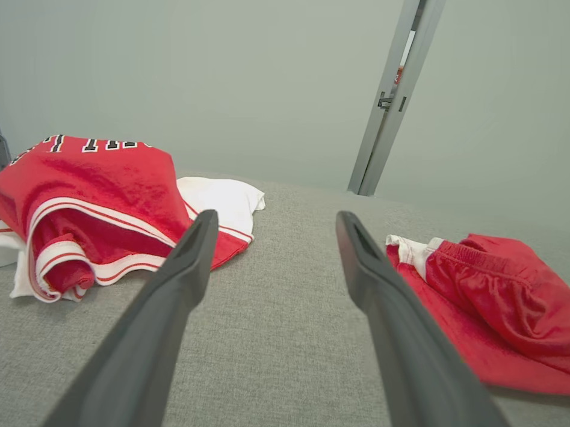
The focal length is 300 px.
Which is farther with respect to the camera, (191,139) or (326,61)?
(191,139)

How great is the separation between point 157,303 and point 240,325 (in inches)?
6.99

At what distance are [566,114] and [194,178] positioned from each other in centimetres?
87.4

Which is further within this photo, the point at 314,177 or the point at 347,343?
the point at 314,177

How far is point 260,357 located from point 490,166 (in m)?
0.810

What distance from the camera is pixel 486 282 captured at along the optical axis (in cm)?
25.1

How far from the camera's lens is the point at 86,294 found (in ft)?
0.749

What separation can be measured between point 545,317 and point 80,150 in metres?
0.424

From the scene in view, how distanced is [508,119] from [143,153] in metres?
0.815

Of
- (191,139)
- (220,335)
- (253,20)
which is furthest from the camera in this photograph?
(191,139)

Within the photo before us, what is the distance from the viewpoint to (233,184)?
1.210ft

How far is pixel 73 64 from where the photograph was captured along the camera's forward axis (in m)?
0.648

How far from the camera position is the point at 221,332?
0.223 metres

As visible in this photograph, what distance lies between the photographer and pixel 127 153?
26.7 centimetres

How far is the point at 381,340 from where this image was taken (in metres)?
0.073

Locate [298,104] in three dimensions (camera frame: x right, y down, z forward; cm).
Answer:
(3.3, -26.2, 69.8)

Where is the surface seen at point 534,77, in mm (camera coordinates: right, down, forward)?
(561, -306, 660)

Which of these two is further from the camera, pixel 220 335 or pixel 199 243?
pixel 220 335

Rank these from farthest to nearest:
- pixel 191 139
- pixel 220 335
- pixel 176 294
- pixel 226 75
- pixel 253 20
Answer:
pixel 191 139 > pixel 226 75 > pixel 253 20 > pixel 220 335 > pixel 176 294

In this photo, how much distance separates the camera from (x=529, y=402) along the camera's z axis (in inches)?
8.79

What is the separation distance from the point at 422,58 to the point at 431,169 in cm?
27.5

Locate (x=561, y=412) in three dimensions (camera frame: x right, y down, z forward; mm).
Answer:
(207, 149, 221)

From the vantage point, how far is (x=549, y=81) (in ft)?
2.177
